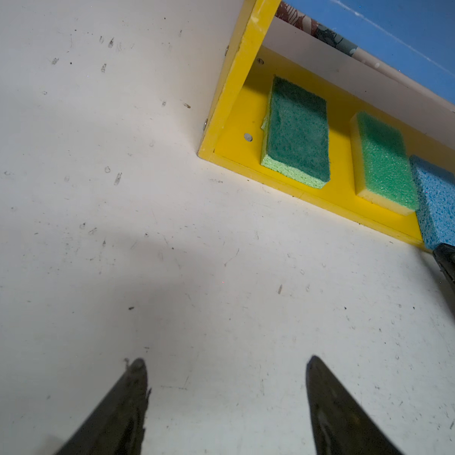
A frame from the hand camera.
<question>hey which is nearer the gripper tips, the blue sponge @ [443, 215] or the green sponge @ [296, 122]?</question>
<answer>The green sponge is the closer one.</answer>
